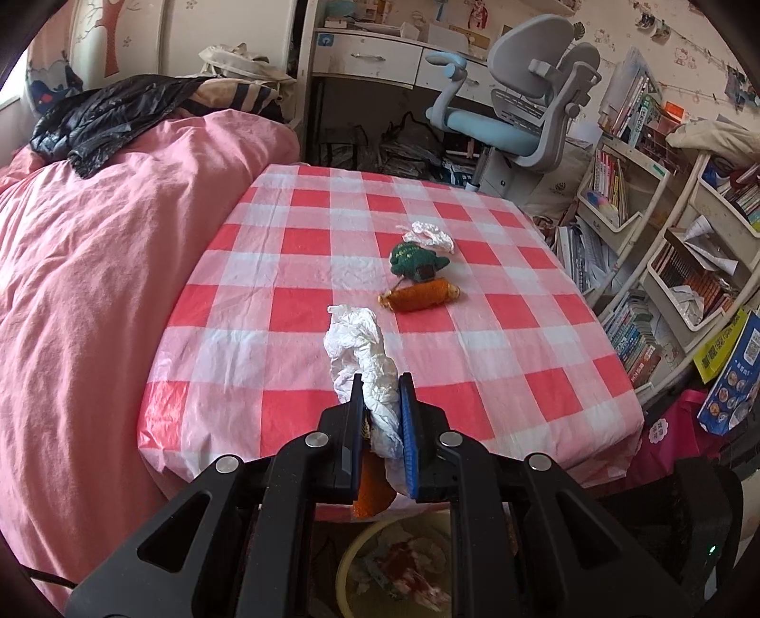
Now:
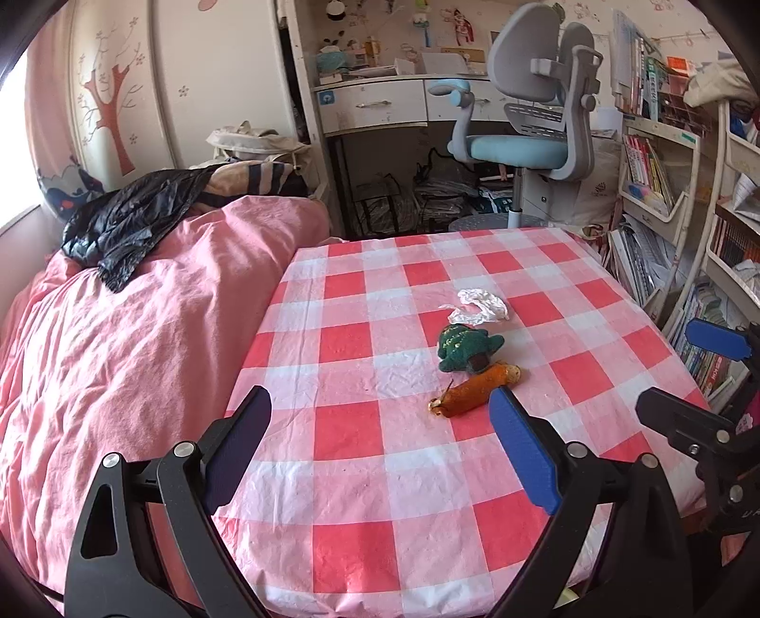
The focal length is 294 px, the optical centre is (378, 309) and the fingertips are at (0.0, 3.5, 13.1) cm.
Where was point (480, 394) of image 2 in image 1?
[423, 299]
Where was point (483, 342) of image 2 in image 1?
[432, 257]
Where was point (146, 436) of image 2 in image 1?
[105, 298]
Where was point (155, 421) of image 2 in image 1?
[116, 285]
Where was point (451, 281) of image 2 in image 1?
[407, 215]
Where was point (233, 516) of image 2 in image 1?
[184, 379]
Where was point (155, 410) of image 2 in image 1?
[118, 275]
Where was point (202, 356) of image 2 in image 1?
[171, 233]
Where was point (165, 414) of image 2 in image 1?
[127, 279]
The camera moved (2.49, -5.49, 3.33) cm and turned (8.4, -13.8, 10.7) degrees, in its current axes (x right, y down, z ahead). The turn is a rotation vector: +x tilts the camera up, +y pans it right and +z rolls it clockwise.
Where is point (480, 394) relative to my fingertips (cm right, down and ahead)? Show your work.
Same point in image 1: (423, 299)
Lens distortion: too large to triangulate
Estimated depth ≈ 22.4 cm
Right of the camera ≈ 8.4 cm
Down from the camera ≈ 7.1 cm
Offset = (right, down, depth) − fingertips = (8.4, 7.1, 22.4) − (0.0, 3.5, 13.1) = (8.4, 3.6, 9.3) cm
Between the fingers? no
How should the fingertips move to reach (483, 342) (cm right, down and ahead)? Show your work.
Same point in image 1: (432, 257)
Lens distortion: small
Corrected for the turn = (432, 257) rotated by (-8.4, 13.8, -10.7) degrees = (501, 282)
Parallax in y = 282 − 342 = -60 px
Pixels from centre = 282 − 309 = -27 px
Depth = (focal length × move down − pixels from centre × move ahead) / parallax = (294 × (-5.49) − (-27) × 3.33) / (-60) = (-1614.06 − (-89.91)) / (-60) = -1524.15 / (-60) = 25.4 cm
Right of the camera ≈ 9.6 cm
Down from the camera ≈ 3.0 cm
Offset = (right, down, depth) − fingertips = (9.6, 3.0, 25.4) − (0.0, 3.5, 13.1) = (9.6, -0.5, 12.3) cm
Between the fingers? no
